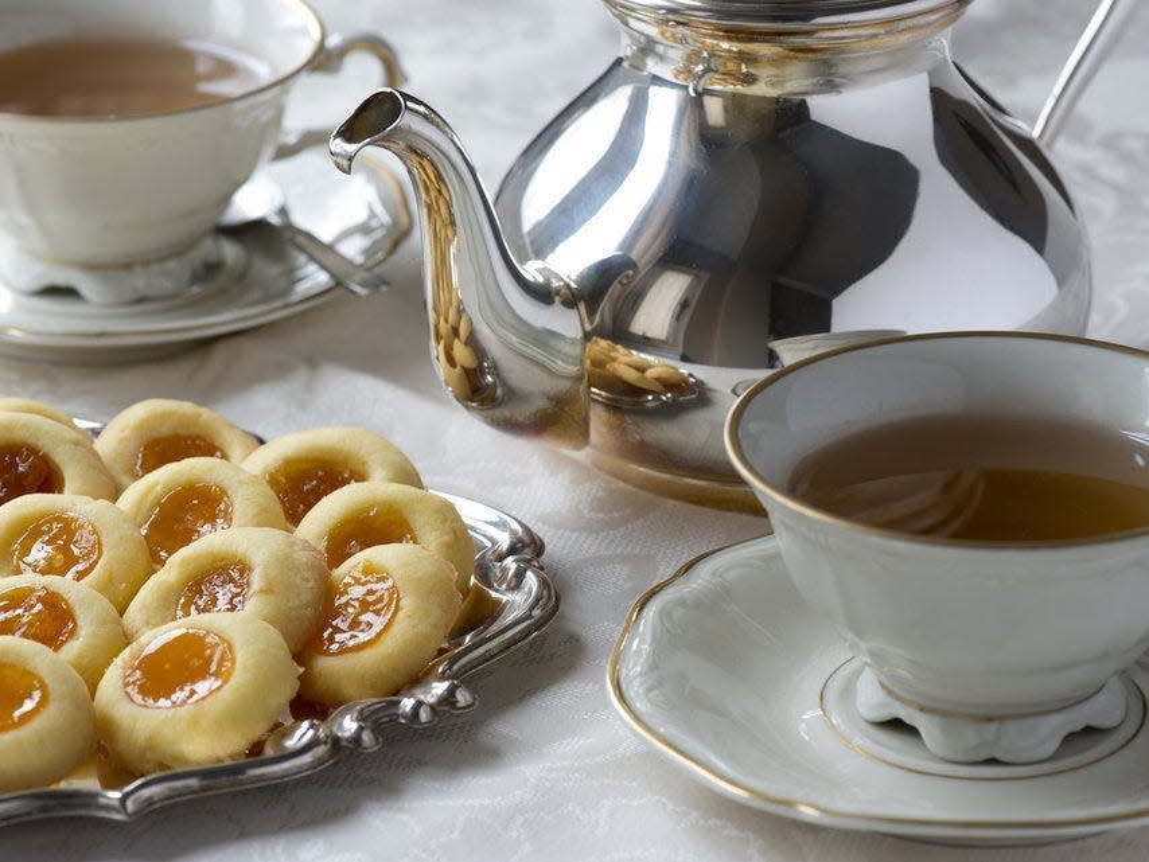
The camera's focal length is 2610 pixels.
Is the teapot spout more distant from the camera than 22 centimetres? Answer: Yes.
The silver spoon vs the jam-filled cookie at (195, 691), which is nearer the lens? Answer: The jam-filled cookie.
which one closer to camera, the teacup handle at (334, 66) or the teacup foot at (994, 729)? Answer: The teacup foot.
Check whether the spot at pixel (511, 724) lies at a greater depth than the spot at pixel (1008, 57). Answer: No.
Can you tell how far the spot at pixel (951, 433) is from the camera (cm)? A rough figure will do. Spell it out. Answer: Forty-eight centimetres.
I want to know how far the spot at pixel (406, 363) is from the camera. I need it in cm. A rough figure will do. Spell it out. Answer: Sixty-five centimetres.
